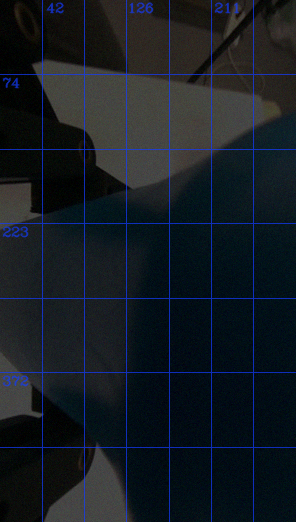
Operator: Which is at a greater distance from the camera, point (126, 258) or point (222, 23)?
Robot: point (222, 23)
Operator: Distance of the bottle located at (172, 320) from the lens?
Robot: about 4cm
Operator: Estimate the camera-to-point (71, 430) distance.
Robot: about 7cm
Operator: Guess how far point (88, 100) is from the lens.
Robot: about 29cm
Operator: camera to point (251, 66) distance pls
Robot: about 151cm
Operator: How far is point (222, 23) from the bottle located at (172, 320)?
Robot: about 188cm
